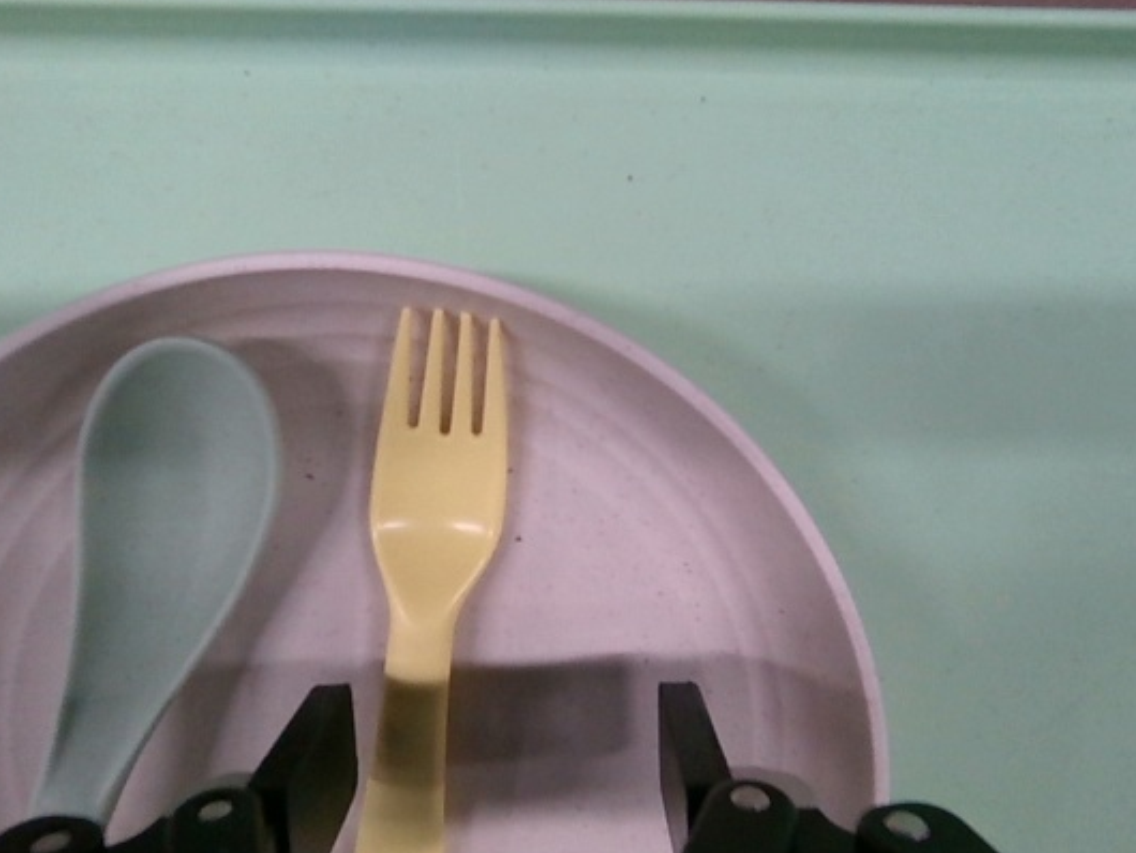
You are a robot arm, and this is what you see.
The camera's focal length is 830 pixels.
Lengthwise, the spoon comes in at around 7 cm.
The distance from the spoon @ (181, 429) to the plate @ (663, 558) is 9 cm.
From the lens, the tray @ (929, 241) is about 17 cm away.
